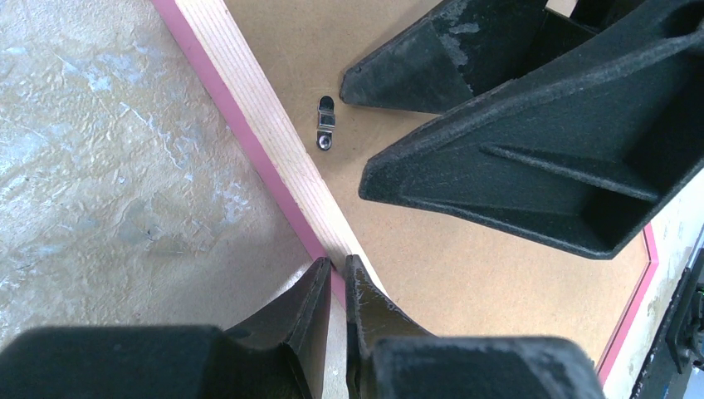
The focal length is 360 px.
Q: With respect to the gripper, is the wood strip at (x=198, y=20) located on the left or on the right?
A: Left.
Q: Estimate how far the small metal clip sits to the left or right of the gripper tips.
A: Left: 0.5 cm.
